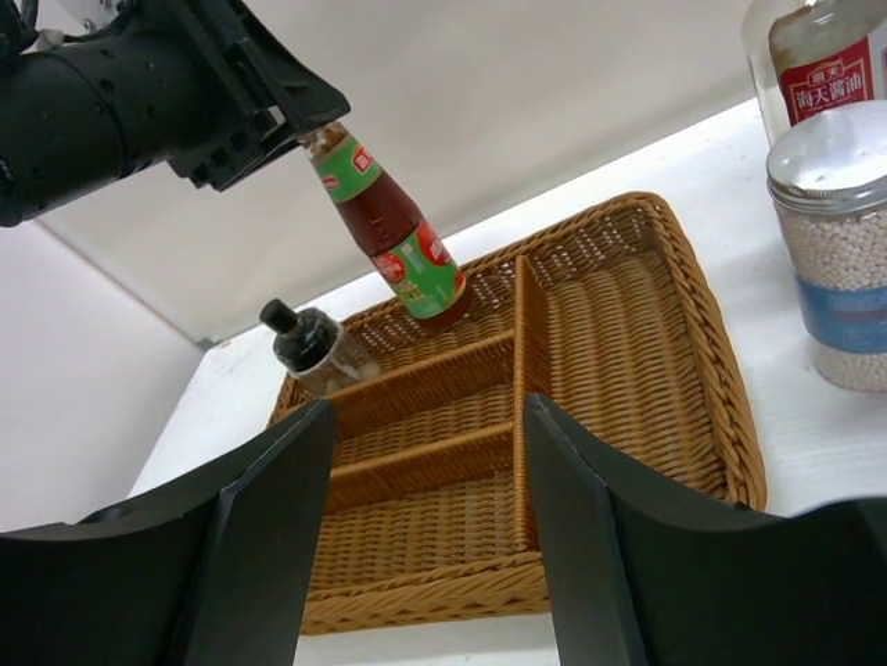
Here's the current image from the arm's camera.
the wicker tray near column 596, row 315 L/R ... Right.
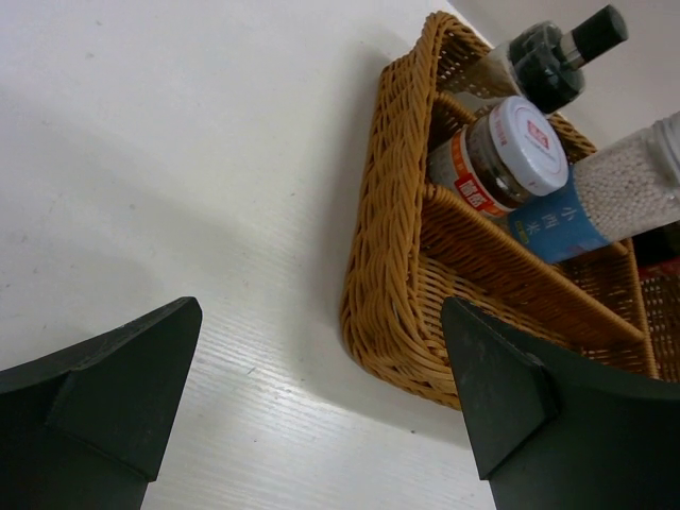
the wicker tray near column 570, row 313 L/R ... Right.
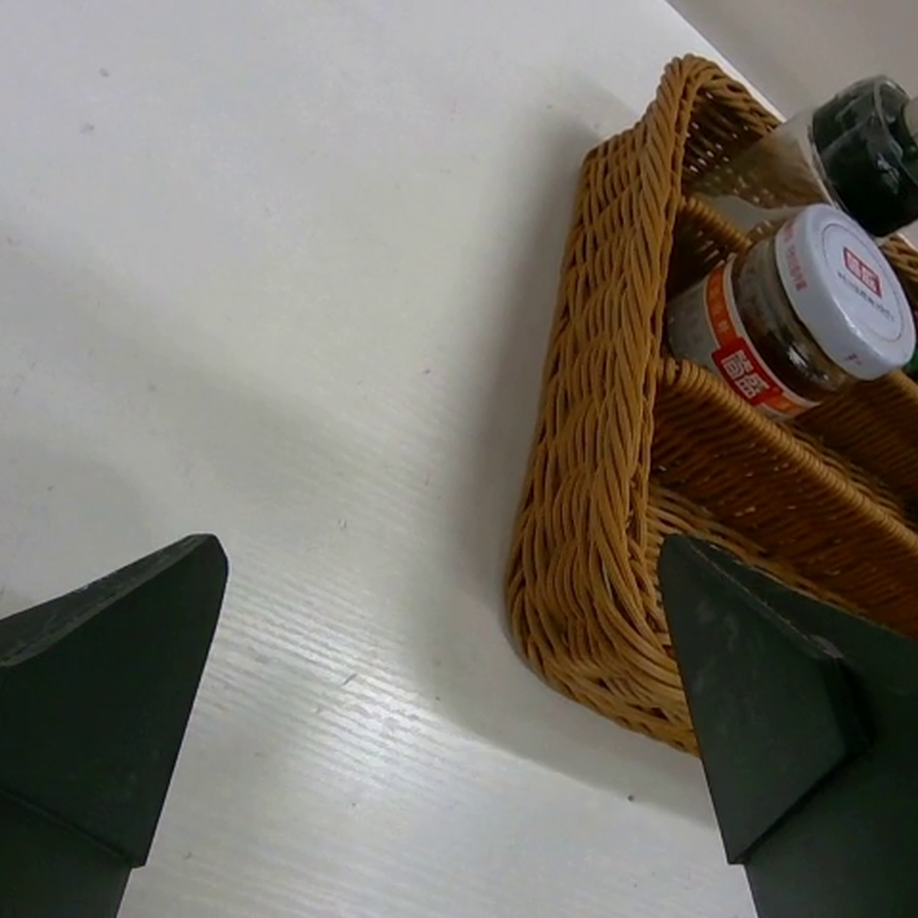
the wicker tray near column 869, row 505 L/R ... Right.
